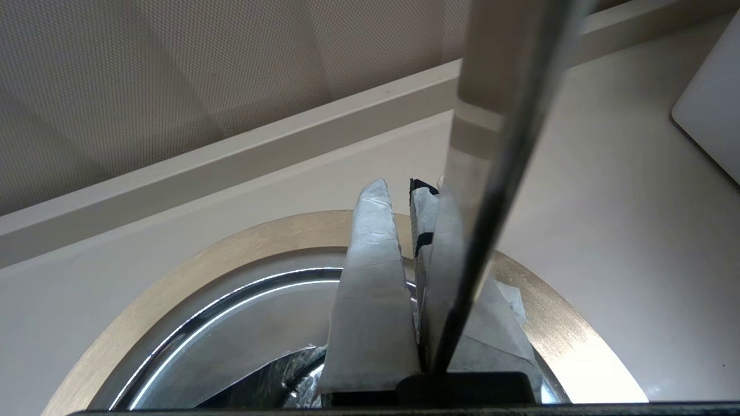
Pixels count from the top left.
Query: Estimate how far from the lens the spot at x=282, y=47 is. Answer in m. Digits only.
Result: 0.22
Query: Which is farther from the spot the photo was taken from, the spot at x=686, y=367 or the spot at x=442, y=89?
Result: spot at x=442, y=89
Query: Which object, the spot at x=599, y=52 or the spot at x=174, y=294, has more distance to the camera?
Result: spot at x=599, y=52
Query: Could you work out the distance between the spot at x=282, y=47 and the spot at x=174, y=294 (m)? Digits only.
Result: 0.15
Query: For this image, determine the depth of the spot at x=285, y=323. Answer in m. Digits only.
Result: 0.20
